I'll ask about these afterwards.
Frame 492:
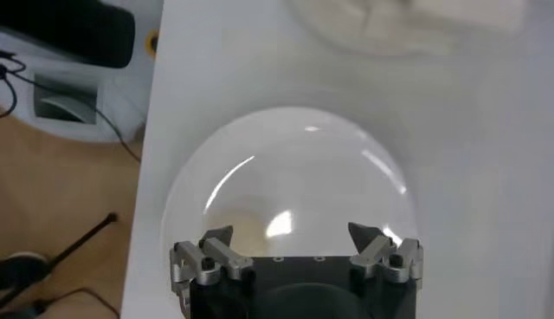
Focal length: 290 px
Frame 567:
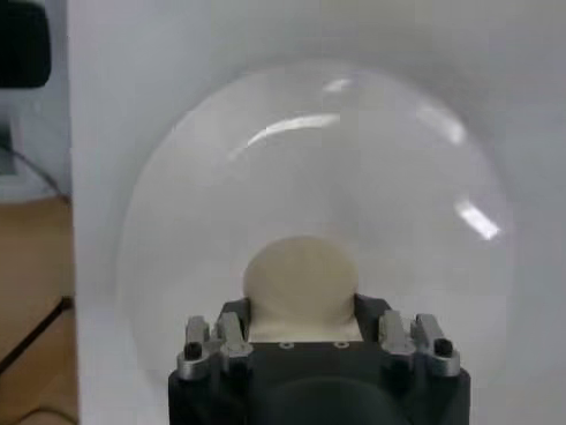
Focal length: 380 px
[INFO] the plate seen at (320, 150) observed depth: 0.31 m
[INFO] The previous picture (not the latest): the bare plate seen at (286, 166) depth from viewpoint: 0.36 m
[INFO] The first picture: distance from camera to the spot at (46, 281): 1.07 m
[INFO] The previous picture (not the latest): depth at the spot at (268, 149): 0.35 m
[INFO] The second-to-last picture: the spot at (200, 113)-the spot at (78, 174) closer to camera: the spot at (200, 113)
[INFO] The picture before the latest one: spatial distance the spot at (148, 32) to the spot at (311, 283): 0.91 m
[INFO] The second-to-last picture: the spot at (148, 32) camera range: 0.83 m
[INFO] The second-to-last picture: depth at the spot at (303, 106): 0.37 m
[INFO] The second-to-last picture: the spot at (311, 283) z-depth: 0.14 m
